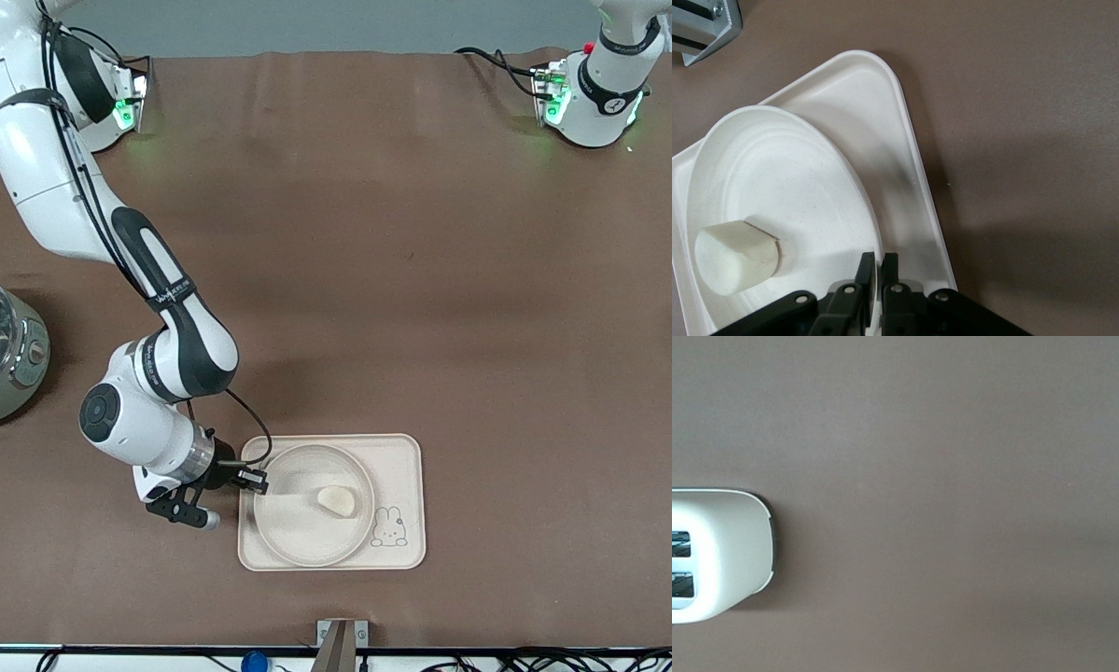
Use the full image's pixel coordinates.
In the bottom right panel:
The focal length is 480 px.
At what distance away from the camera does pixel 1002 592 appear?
0.603 metres

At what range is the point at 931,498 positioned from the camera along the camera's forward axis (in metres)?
0.604

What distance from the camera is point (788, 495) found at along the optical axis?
2.035ft

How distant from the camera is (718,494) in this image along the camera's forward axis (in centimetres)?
58.2

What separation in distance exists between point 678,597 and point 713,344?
12.61 inches

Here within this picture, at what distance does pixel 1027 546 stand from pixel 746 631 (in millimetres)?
389

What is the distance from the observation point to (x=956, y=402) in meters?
0.593

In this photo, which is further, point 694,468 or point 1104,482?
point 694,468

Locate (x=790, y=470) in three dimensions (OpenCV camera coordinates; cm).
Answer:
(-13.3, -4.2, 61.8)

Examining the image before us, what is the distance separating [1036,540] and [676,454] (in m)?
0.472

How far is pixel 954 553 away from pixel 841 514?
151 mm

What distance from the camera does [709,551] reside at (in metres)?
0.468

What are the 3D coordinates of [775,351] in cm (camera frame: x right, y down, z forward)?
(-14.7, -18.5, 60.9)

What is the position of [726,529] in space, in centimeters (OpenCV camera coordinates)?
(-17.3, 2.6, 49.0)

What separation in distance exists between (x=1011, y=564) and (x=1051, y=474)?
0.391ft

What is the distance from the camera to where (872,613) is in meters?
0.621

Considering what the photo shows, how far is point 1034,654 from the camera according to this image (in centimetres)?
60.4

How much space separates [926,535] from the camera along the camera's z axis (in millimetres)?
607

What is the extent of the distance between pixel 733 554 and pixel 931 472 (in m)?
0.255
